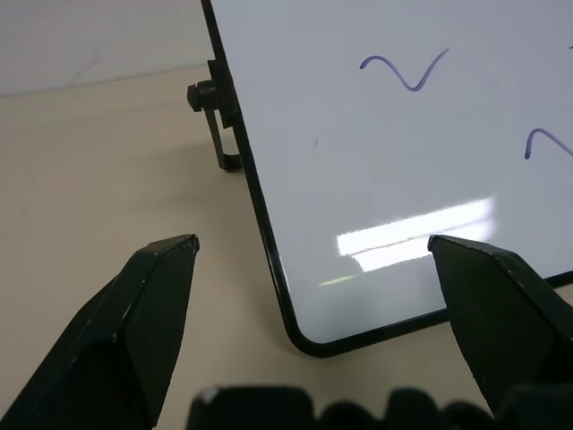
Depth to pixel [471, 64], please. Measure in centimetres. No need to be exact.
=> 18 cm
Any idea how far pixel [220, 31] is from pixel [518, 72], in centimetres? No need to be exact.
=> 15 cm
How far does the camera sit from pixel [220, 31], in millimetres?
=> 174 mm
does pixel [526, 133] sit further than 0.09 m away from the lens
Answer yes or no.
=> Yes
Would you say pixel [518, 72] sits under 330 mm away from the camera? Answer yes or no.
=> Yes
